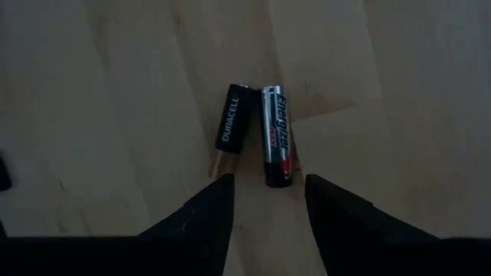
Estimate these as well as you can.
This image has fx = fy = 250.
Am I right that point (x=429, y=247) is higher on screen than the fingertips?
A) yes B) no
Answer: B) no
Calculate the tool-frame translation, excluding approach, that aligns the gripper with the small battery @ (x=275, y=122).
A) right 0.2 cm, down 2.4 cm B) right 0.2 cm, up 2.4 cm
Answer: B) right 0.2 cm, up 2.4 cm
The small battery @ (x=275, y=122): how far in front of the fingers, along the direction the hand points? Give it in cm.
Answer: 1.0 cm
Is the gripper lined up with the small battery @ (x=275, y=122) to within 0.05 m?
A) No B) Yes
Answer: B) Yes
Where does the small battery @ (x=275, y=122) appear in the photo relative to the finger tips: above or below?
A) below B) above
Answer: B) above
